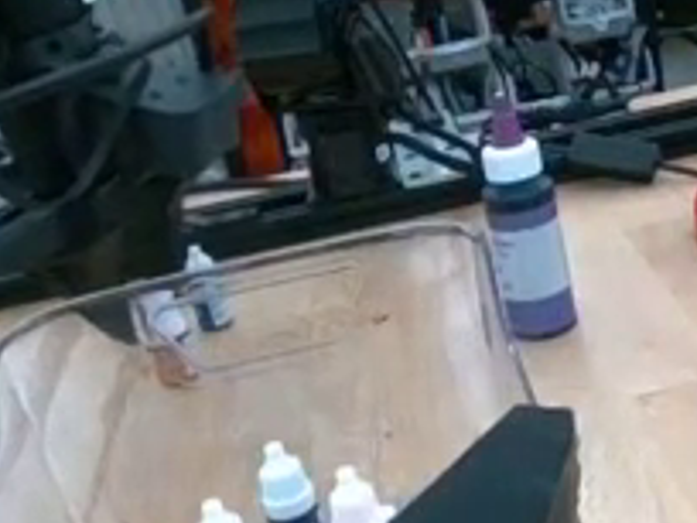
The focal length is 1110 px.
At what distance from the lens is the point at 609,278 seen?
59.0 centimetres

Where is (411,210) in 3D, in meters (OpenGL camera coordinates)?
(0.046, 0.035, -0.759)

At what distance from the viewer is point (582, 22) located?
6.650ft

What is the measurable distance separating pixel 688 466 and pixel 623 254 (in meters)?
0.23

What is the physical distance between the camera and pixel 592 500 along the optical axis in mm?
409

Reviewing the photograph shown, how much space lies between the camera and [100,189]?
51.7cm

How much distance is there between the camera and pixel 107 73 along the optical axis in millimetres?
506

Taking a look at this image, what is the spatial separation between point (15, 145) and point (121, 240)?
2.43 inches

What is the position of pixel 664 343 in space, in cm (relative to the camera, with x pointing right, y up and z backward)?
(14.9, -3.9, -50.7)

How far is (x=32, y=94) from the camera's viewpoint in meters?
0.48

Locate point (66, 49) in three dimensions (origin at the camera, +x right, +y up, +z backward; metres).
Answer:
(-0.119, 0.092, -0.509)

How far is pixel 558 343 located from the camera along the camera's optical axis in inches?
21.15

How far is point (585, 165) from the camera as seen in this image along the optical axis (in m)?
0.74

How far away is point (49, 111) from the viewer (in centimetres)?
50.2
